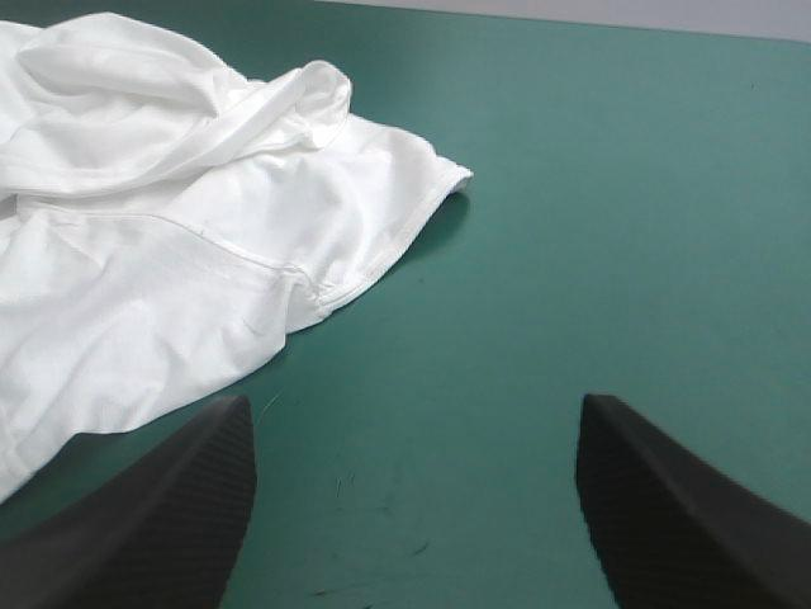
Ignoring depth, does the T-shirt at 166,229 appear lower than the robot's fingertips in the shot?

No.

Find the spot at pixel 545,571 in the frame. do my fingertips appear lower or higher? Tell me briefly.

In the frame, the fingertips appear higher than the spot at pixel 545,571.

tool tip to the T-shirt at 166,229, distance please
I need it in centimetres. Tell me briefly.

Around 30.2 centimetres, I'd say.

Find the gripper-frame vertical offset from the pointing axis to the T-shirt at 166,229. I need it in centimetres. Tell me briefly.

It's 3.5 centimetres down in the gripper's frame.

